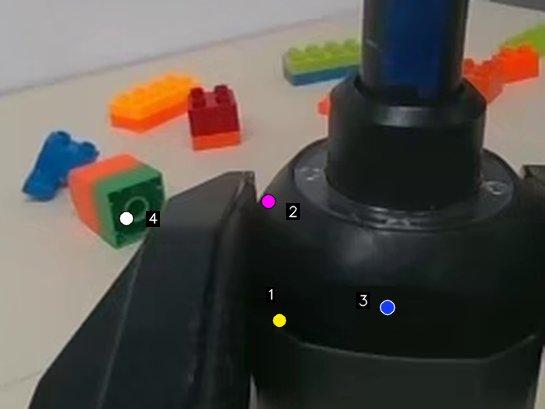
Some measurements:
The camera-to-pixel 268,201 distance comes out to 9 centimeters.
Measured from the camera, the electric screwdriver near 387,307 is 8 centimeters away.
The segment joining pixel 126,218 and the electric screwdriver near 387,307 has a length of 34 centimeters.
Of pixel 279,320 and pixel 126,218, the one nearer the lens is pixel 279,320.
